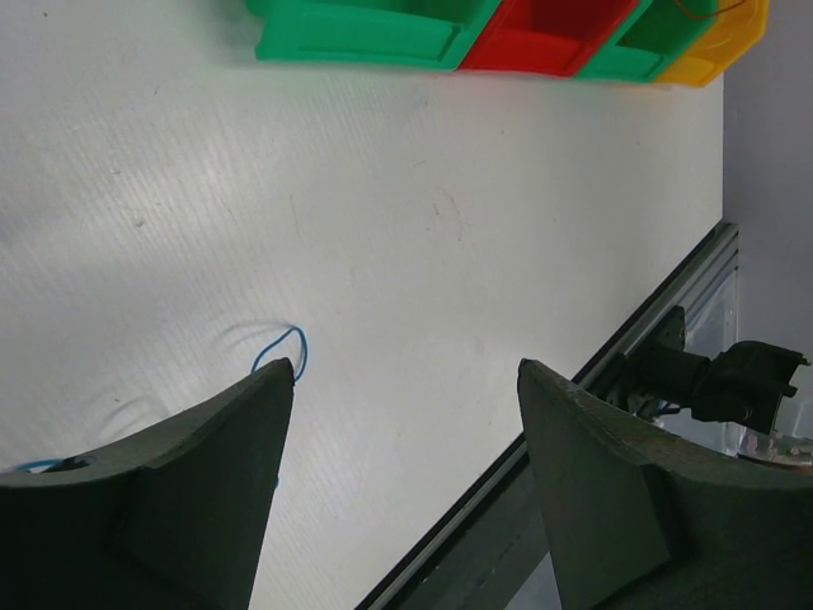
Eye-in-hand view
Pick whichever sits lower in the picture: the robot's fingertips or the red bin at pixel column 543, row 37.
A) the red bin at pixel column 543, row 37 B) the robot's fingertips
B
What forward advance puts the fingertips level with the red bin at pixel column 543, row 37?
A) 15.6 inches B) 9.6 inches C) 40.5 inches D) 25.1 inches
B
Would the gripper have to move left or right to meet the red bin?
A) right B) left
A
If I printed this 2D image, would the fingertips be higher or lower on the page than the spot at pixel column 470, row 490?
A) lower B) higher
B
